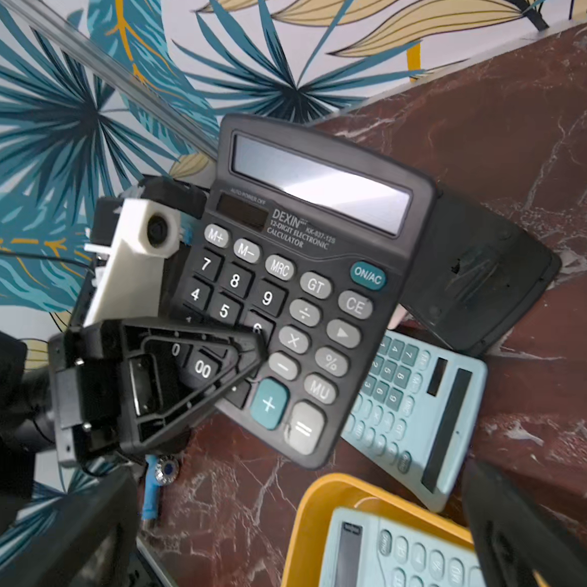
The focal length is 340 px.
- Left of the end effector or right of it, where's the teal calculator at (380, 556)?
= right
- Teleop check: in the wrist view, should I jog up or down to line up with the teal calculator at (380, 556), and how far, in millimetres? Just the number. Count up as positive.
= -237
- What is the depth gap between the gripper fingertips and the teal calculator at (380, 556), along the approach direction only, in millimetres? Just the number.
= 102
